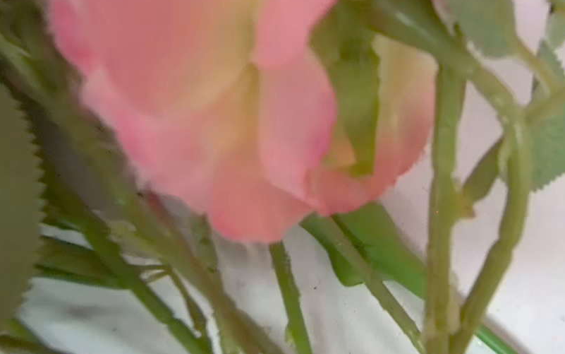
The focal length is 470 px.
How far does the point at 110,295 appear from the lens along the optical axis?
0.191 meters

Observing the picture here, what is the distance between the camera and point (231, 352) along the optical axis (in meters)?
0.166

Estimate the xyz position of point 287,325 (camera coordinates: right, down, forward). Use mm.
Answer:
(4, 49, 171)

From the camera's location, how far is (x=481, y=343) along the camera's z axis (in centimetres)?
15.1

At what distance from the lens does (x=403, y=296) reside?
0.160 m

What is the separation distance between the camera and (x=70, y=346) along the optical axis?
19.3 cm

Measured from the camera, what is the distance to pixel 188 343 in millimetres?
165

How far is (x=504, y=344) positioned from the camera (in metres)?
0.146

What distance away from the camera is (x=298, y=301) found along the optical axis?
0.155 metres

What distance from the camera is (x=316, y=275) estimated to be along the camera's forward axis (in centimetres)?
17.0
